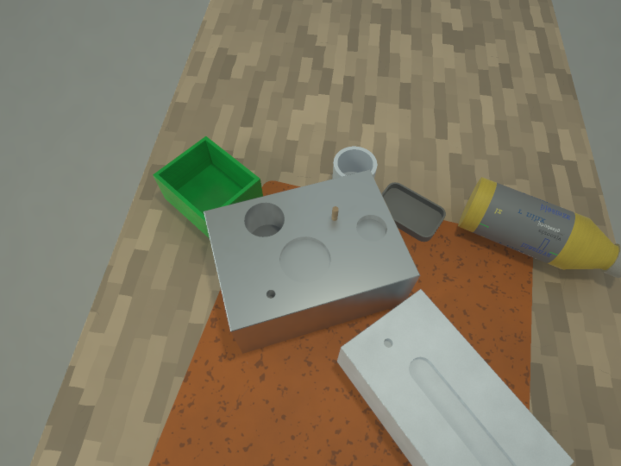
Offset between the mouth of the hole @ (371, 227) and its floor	0.007 m
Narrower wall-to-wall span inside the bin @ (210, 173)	0.063 m
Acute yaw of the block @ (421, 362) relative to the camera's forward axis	36°
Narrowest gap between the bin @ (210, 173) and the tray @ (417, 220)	0.120 m
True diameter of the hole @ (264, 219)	0.036 m
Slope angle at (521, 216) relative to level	27°
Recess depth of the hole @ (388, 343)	0.005 m
